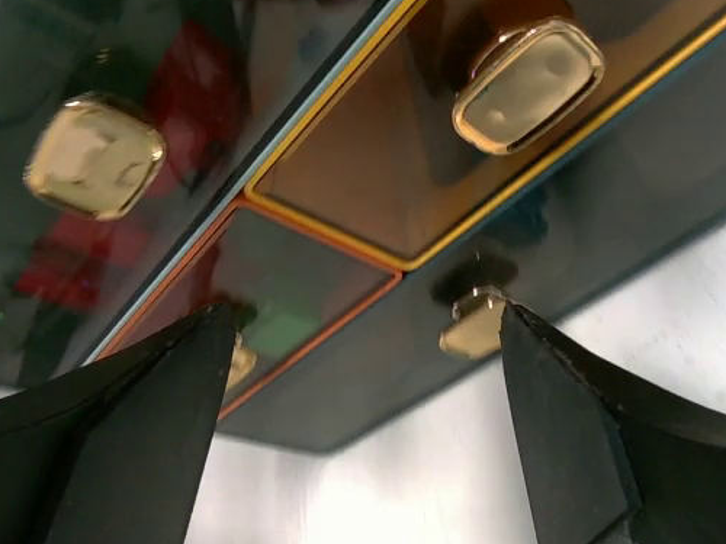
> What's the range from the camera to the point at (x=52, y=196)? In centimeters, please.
About 15.6 cm.
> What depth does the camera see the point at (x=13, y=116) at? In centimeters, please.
Somewhere near 15.0 cm.
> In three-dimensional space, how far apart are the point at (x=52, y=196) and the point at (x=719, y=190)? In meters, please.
Looks like 0.214 m.
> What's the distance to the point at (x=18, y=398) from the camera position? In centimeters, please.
The point at (x=18, y=398) sits about 8.7 cm away.
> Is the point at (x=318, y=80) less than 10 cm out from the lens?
No.
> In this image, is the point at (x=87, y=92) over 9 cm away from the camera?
Yes.
